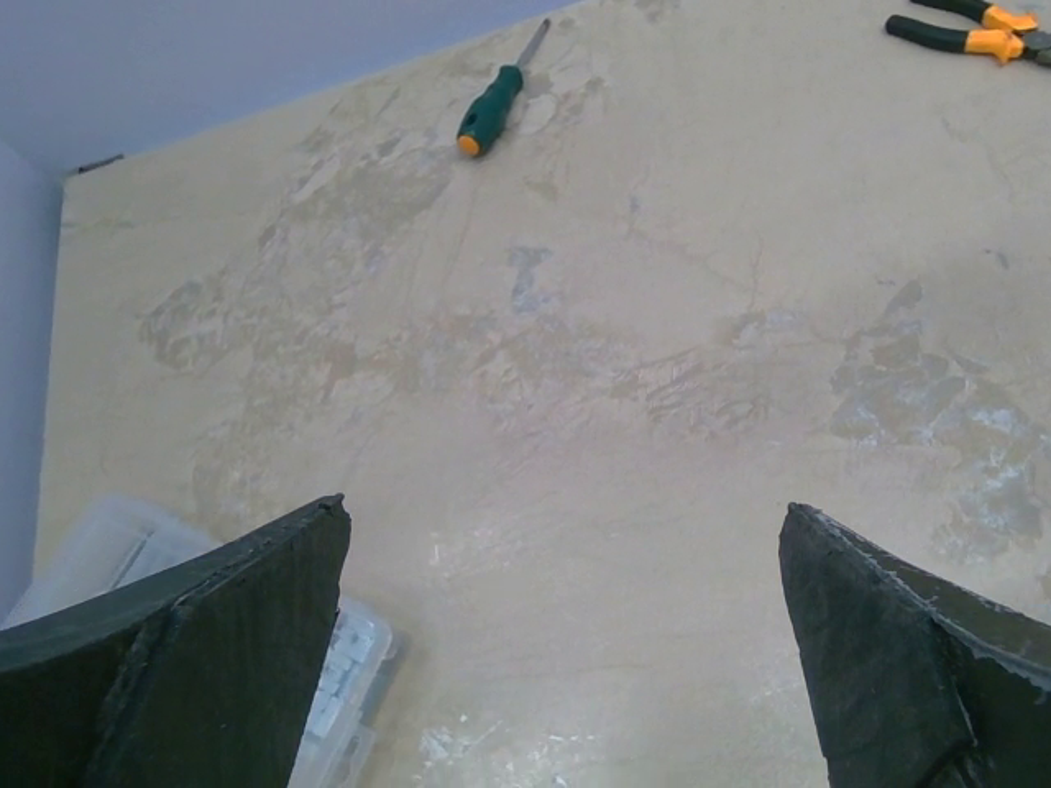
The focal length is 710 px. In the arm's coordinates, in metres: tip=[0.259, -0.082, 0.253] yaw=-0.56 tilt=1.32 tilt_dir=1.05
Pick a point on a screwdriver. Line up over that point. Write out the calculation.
Screwdriver: at (481, 127)
Where the gripper would land: (655, 661)
Gap right in the picture ≈ -0.111 m
Gap up in the picture ≈ 0.366 m
Picture right, in the arm's axes = (cos(yaw), sin(yaw)) = (cos(-0.56), sin(-0.56)) = (0.847, -0.531)
Picture up, in the arm's axes = (-sin(yaw), cos(yaw)) = (0.531, 0.847)
Move = gap right × picture right + gap up × picture up = -0.111 × (0.847, -0.531) + 0.366 × (0.531, 0.847) = (0.100, 0.369) m
New position = tip + move = (0.259, -0.082) + (0.100, 0.369) = (0.359, 0.287) m
Length of the move = √(0.100² + 0.369²) = 0.382 m
Lined up already (within 0.02 m)? 0.382 ≥ 0.02, so no
